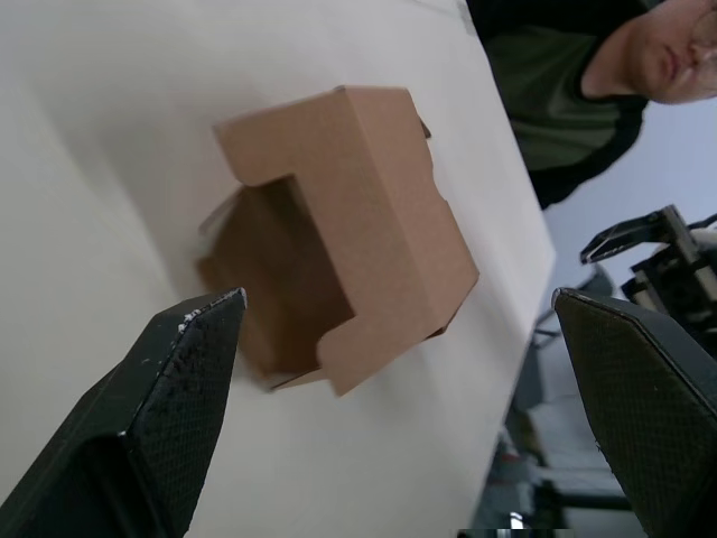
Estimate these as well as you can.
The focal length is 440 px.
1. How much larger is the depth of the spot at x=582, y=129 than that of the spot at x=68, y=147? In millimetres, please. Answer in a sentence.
Compared with the spot at x=68, y=147, the spot at x=582, y=129 is farther from the lens by 760 millimetres.
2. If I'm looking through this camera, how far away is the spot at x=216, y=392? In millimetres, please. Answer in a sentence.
From where the picture was taken, the spot at x=216, y=392 is about 84 millimetres away.
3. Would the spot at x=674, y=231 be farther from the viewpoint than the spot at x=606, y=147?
No.
